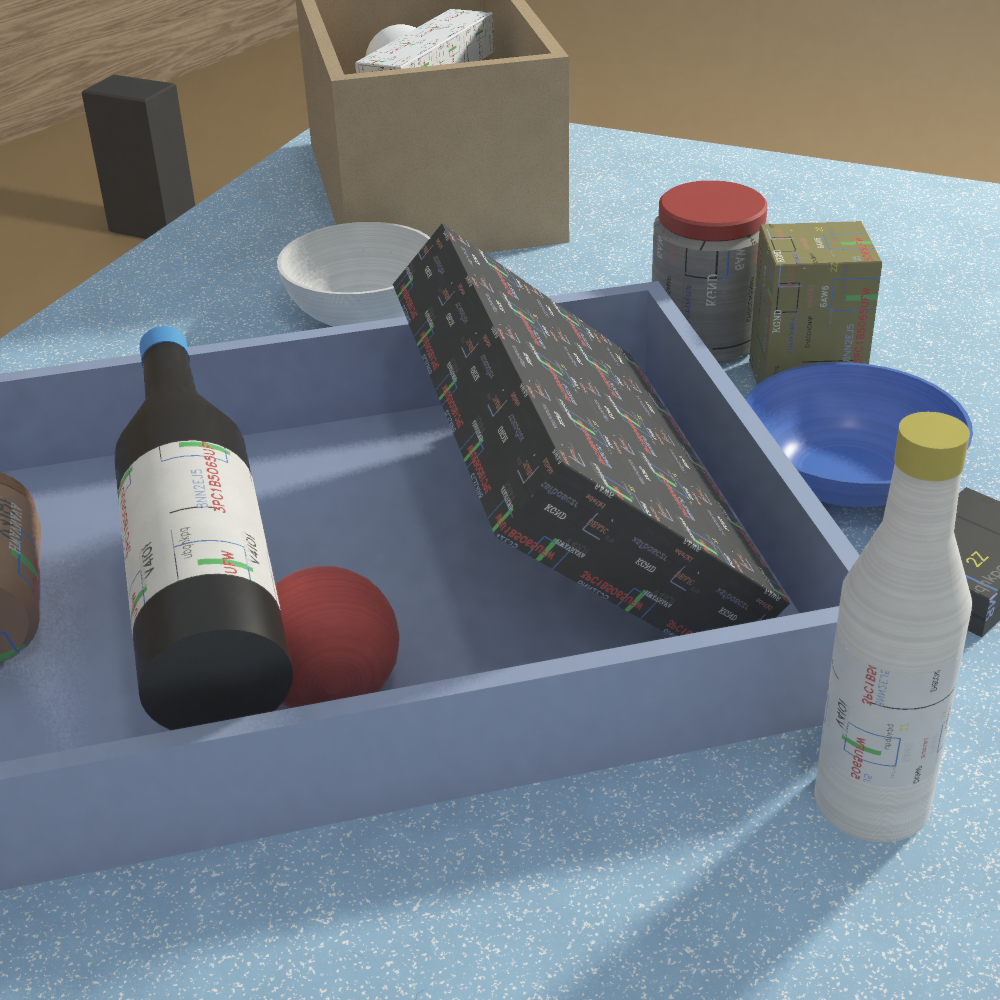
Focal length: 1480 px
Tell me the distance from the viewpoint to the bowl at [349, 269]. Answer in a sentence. I'd say 126.5 centimeters.
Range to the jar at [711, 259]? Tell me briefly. About 109.4 centimeters from the camera.
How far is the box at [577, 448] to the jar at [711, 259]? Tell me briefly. 35.9 centimeters
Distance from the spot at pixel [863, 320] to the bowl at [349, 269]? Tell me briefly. roughly 44.6 centimeters
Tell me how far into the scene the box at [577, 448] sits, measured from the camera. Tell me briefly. About 79.0 centimeters.
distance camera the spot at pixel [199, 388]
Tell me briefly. Close to 105.2 centimeters.
